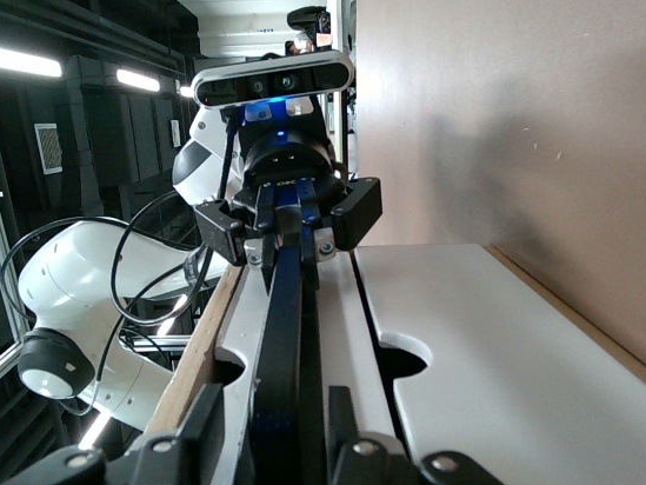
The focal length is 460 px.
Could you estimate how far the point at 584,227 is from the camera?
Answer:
around 24.8 centimeters
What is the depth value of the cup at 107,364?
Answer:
I can't tell, because I don't see any cup.
